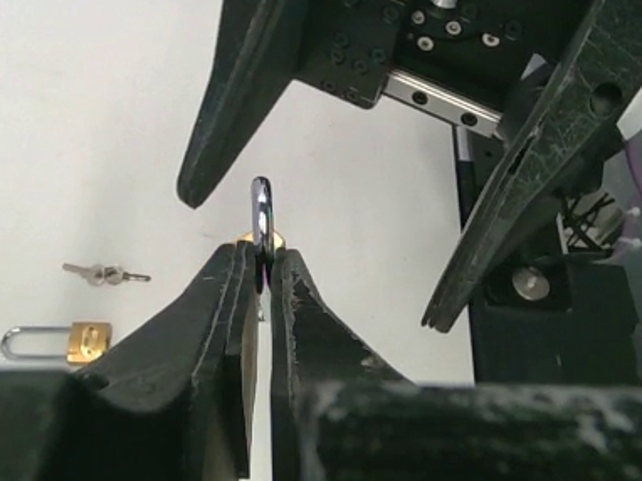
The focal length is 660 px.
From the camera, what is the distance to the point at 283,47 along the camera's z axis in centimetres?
21.8

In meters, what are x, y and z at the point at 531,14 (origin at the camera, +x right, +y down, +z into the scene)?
(0.066, -0.071, 0.203)

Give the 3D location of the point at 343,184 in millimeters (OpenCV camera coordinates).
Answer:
(19, -50, 580)

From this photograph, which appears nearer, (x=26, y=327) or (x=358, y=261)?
(x=26, y=327)

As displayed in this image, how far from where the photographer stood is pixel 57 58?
0.603 meters

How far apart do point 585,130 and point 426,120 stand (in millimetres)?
456

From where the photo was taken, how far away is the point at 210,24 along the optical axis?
0.659 metres

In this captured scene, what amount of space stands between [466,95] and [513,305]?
334mm

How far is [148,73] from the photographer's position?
0.611m

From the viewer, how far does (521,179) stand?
18.8cm

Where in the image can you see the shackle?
(264, 207)

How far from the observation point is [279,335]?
0.094m

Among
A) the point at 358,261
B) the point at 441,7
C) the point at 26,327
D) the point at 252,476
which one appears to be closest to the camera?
the point at 252,476

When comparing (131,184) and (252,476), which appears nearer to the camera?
(252,476)

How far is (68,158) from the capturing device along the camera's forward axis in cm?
54.7

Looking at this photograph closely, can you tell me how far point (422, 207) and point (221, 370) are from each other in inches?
20.12

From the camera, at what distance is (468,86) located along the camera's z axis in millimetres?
238

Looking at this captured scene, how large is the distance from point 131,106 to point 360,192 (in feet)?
0.729
